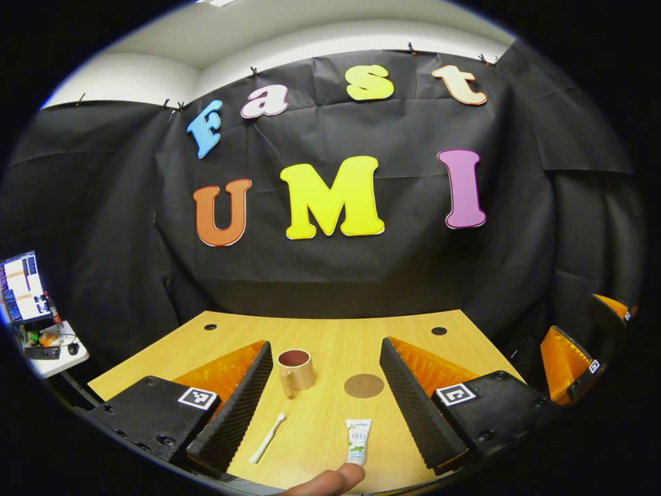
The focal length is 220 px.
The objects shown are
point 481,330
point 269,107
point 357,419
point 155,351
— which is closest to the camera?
point 357,419

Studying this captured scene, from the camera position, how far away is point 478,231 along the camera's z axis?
0.61 meters

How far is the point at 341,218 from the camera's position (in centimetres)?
71.0

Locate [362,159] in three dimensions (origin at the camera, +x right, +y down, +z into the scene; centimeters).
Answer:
(10.6, -33.3, 67.1)

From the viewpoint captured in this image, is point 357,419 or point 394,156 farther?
point 394,156

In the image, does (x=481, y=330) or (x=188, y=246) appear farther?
(x=188, y=246)

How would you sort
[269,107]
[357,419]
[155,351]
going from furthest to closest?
[269,107]
[155,351]
[357,419]

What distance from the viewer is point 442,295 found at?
689 millimetres

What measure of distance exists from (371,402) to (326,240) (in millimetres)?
553

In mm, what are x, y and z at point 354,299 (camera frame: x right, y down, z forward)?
(84, 198, 727)

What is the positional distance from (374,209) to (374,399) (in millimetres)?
597

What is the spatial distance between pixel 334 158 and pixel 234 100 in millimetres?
687

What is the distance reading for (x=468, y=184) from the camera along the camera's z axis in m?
0.58

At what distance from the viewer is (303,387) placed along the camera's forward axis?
38.3cm

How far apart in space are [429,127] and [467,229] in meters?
0.42

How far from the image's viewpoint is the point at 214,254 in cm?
79.1

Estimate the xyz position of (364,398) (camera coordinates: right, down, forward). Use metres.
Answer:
(0.071, 0.349, 0.349)

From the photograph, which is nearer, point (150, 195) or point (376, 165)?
point (376, 165)

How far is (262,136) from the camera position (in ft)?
2.45

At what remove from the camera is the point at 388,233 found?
67.8 cm

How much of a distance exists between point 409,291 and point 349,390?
1.428ft

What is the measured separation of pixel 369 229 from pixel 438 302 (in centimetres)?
38.3

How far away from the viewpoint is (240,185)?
0.78m
